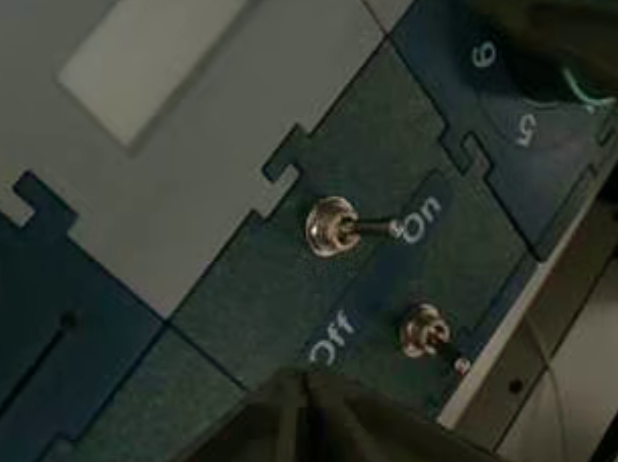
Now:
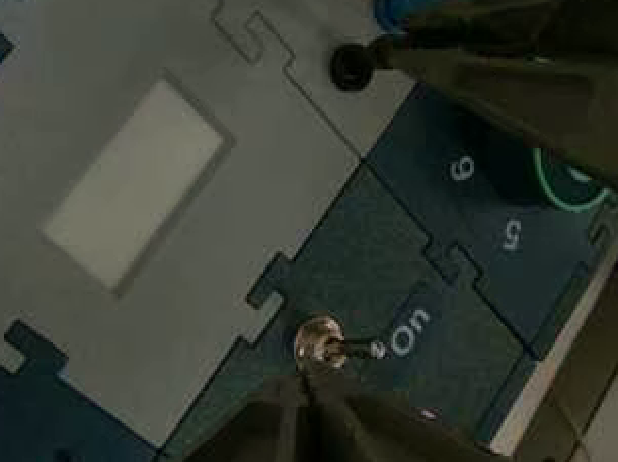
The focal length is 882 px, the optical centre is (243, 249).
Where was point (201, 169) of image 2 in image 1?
[226, 25]
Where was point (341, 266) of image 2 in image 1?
[358, 145]
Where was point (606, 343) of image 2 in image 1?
[580, 269]
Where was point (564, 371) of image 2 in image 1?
[536, 296]
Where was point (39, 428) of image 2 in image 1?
[45, 288]
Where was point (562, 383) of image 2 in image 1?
[533, 308]
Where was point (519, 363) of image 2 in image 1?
[521, 264]
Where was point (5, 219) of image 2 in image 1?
[19, 59]
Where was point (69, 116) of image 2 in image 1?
out of view
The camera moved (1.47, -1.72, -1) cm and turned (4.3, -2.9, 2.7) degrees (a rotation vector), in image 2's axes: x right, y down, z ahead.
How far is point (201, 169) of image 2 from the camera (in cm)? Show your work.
Match in image 1: (226, 25)
Lens distortion: small
Without the rotation = (226, 25) rotated by (-4.3, 2.9, -2.7) degrees = (262, 94)
Parallax in y = 94 - 169 = -75 px
Pixels from centre = 94 - 249 = -155 px
Depth = (focal length × move down - pixels from centre × move ahead) / parallax = (882 × (-1.72) - (-155) × (-1)) / (-75) = (-1517.04 - 155) / (-75) = -1672.04 / (-75) = 22.3 cm
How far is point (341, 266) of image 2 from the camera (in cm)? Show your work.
Match in image 1: (358, 145)
Lens distortion: small
Without the rotation = (358, 145) rotated by (-4.3, 2.9, -2.7) degrees = (399, 205)
Parallax in y = 205 - 266 = -61 px
Pixels from centre = 205 - 249 = -44 px
Depth = (focal length × move down - pixels from centre × move ahead) / parallax = (882 × (-1.72) - (-44) × (-1)) / (-61) = (-1517.04 - 44) / (-61) = -1561.04 / (-61) = 25.6 cm
